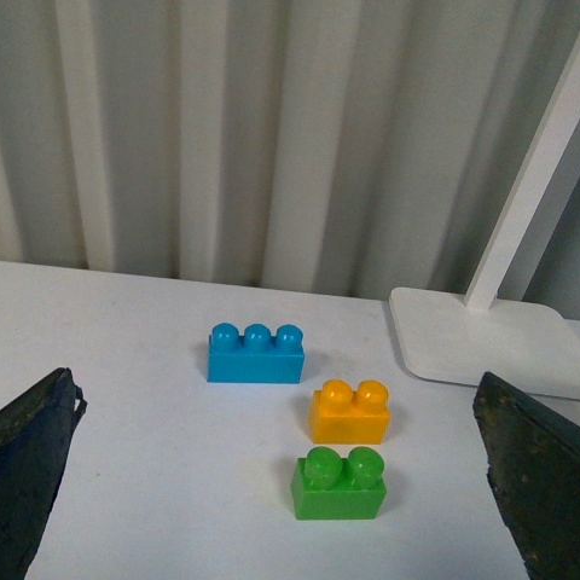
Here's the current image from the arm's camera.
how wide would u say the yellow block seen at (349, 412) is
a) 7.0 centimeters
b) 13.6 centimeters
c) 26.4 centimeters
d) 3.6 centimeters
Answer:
a
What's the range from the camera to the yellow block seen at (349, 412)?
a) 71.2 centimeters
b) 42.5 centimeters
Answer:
b
